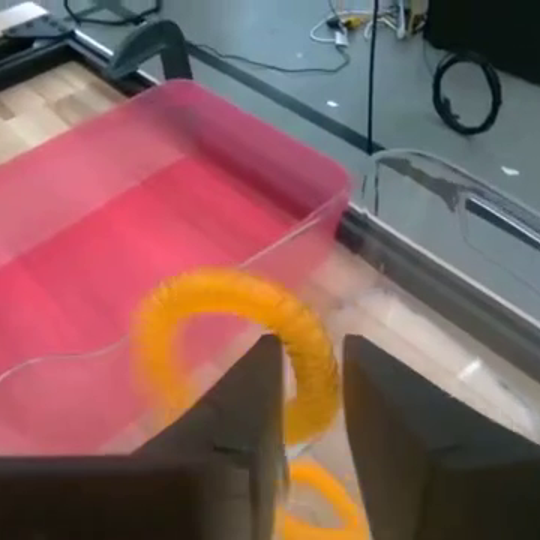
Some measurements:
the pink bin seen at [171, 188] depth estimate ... 403 mm
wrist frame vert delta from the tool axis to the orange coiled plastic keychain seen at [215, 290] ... up: 12 mm
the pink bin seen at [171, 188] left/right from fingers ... left: 92 mm
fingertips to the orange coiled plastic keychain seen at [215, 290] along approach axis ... 10 mm
